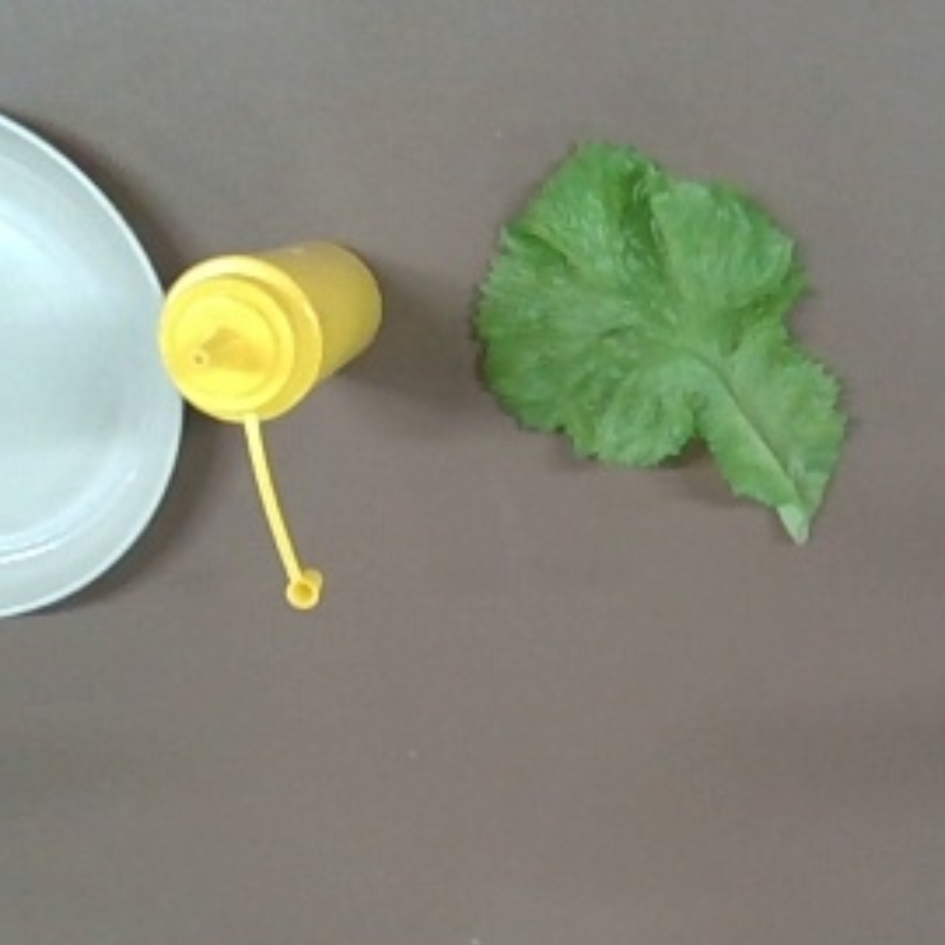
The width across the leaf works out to 141 mm.
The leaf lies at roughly 512 mm from the camera.
